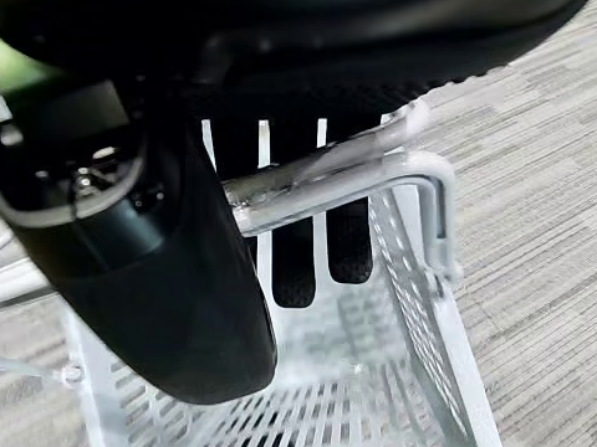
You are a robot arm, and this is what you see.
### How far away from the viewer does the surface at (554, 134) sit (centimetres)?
88.3 cm

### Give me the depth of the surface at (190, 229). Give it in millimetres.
57 mm

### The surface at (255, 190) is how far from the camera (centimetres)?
10.5 cm

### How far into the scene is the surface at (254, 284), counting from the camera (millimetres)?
78 mm

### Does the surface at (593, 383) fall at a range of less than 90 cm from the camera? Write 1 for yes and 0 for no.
1

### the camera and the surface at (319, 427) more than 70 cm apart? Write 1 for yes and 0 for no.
0

